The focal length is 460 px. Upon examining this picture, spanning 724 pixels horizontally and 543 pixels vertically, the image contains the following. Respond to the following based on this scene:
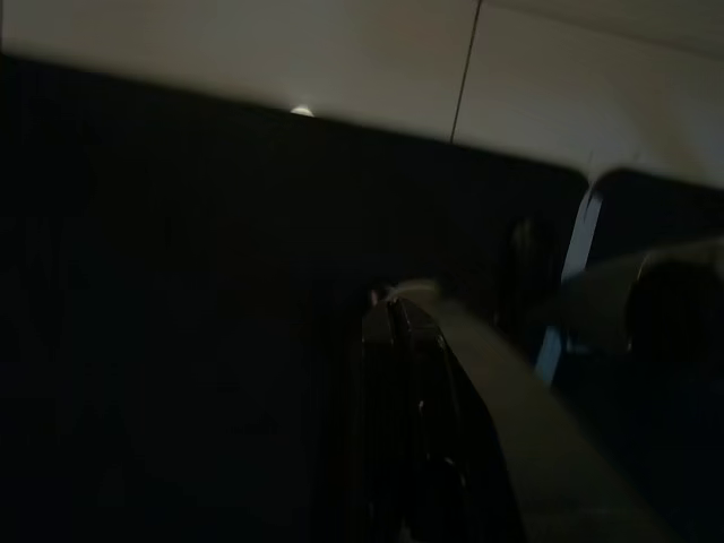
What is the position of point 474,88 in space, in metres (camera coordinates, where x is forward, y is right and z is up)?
(0.618, 0.144, 0.239)

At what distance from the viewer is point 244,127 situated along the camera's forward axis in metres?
0.582

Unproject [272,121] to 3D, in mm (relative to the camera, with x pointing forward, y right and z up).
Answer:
(586, -121, 185)

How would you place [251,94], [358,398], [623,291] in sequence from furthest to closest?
[251,94], [623,291], [358,398]

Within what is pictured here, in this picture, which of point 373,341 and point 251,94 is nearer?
point 373,341

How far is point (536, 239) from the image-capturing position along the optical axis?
0.652m

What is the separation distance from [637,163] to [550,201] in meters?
0.152

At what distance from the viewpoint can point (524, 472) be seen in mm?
78

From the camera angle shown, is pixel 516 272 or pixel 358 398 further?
pixel 516 272

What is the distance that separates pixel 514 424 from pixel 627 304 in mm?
355

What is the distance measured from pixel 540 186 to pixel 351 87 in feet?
0.963

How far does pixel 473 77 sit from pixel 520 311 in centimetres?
32.8

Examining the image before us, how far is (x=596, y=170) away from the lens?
26.16 inches

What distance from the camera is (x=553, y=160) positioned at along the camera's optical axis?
2.134 feet

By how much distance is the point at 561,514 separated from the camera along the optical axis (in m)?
0.074

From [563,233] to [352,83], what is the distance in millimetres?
361

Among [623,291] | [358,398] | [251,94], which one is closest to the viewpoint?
[358,398]

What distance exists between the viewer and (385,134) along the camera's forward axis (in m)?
0.608

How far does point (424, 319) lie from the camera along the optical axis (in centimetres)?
9.9

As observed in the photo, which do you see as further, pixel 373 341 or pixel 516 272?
pixel 516 272

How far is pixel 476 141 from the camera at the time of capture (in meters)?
0.628

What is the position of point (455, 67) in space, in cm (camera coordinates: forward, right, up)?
(61.1, 11.7, 26.5)

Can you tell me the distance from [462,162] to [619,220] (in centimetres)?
25.9
